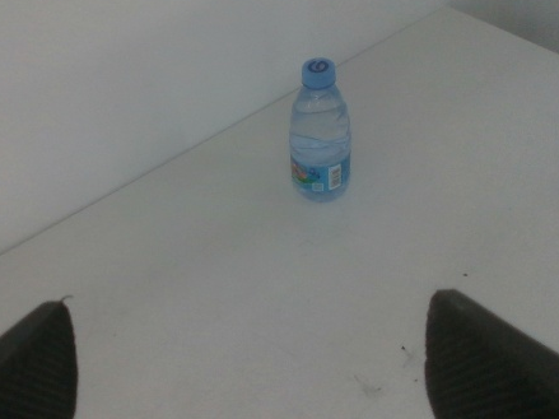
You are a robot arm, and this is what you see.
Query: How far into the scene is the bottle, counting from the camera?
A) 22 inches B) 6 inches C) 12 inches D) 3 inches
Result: A
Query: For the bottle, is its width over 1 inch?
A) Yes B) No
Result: A
